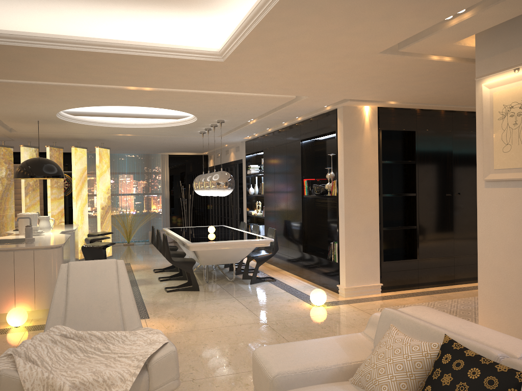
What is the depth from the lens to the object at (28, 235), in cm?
565.9
